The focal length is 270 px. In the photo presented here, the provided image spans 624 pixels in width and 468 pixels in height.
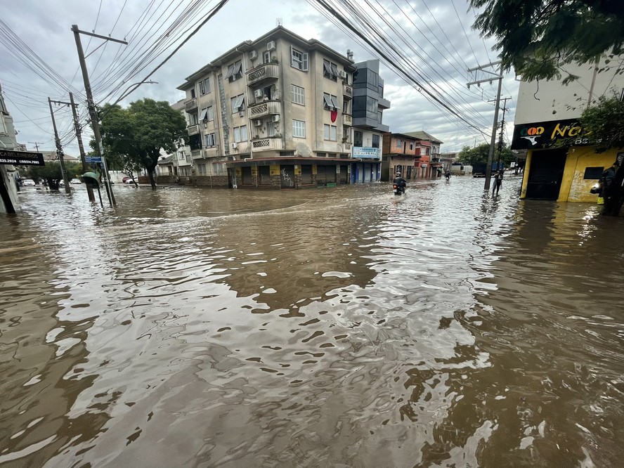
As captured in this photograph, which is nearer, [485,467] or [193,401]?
[485,467]

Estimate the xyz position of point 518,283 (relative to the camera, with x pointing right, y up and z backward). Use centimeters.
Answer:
(351, -84, -451)

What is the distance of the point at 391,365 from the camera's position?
2697 mm

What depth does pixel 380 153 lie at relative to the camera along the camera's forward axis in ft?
134

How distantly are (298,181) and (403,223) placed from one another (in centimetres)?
1998

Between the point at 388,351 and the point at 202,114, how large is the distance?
3985 centimetres

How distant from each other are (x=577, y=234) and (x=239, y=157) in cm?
3088

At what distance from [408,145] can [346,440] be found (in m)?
50.3

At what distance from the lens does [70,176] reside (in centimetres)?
6425

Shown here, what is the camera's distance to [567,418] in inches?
81.0

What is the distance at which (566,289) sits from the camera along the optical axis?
425 cm

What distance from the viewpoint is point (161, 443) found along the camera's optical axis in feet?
6.33

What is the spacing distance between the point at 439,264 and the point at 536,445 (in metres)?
3.80

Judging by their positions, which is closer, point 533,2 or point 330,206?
point 533,2

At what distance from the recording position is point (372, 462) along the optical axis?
1.78 metres

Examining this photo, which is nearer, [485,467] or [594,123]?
[485,467]

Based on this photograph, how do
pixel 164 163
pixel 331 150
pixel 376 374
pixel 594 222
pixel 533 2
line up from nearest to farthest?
pixel 376 374, pixel 533 2, pixel 594 222, pixel 331 150, pixel 164 163

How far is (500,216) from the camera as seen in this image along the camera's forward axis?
11141 mm

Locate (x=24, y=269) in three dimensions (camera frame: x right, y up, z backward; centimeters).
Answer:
(-627, -77, -579)

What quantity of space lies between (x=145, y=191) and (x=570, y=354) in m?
36.3

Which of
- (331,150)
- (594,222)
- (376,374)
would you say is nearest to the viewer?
(376,374)

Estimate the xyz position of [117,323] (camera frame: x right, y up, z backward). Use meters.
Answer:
(-2.60, -1.20, -3.54)

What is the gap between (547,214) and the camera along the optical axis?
36.9ft
